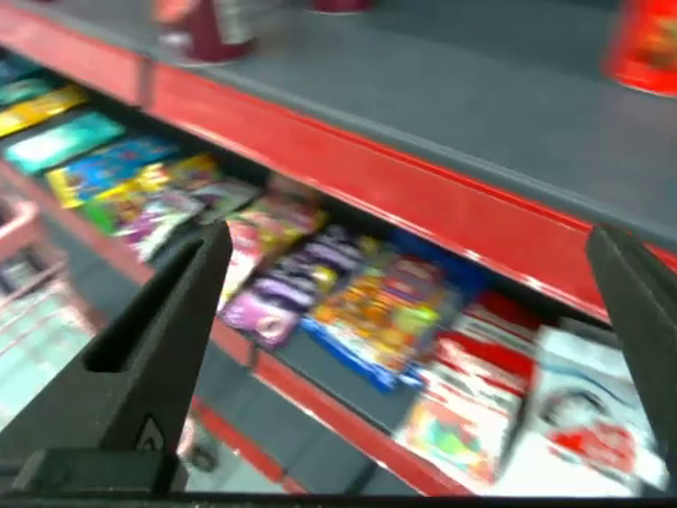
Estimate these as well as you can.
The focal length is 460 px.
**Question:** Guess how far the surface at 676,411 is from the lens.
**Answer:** 8.4 cm

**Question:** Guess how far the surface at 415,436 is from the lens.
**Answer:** 55.4 cm

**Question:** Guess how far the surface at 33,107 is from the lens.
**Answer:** 125.3 cm

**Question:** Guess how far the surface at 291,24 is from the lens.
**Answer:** 40.5 cm

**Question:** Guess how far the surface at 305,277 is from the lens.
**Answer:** 73.7 cm

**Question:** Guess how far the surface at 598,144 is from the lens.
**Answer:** 24.9 cm

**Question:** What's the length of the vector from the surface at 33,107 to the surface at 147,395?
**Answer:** 144.3 cm

